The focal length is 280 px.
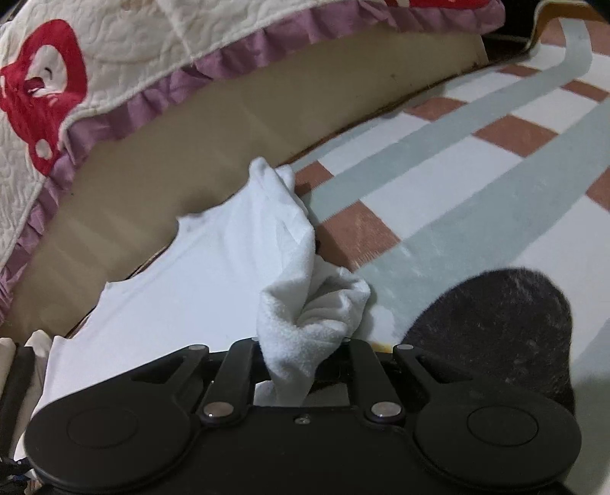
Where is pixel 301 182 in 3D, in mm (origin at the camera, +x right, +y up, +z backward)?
(1, 93, -315)

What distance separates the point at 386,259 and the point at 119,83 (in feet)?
1.227

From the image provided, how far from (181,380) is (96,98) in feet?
1.266

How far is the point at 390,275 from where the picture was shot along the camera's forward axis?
17.1 cm

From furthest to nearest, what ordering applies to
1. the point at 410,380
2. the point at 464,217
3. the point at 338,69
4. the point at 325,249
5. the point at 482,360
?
1. the point at 338,69
2. the point at 325,249
3. the point at 464,217
4. the point at 482,360
5. the point at 410,380

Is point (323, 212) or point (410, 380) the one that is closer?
point (410, 380)

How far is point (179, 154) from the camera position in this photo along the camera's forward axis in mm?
340

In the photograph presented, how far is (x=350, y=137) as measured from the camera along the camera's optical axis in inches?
13.25

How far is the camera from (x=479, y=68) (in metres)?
0.323

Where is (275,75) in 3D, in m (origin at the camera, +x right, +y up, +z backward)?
(-0.033, 0.241, -0.303)

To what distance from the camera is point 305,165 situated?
339 mm

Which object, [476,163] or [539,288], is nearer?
[539,288]

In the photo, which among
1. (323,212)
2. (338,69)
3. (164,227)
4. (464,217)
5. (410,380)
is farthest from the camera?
(164,227)

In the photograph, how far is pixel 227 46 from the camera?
255 millimetres

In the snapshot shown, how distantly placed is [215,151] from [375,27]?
28.5 cm

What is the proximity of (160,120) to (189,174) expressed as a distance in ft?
0.296

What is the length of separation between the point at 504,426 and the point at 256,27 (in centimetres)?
37.9

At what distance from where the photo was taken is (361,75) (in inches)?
12.67

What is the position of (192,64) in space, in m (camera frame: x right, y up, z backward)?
(-0.133, 0.244, -0.265)

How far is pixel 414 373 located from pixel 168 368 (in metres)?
0.073

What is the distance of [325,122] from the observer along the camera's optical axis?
14.12 inches

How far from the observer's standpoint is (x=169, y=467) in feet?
0.120

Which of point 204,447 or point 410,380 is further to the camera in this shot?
point 410,380
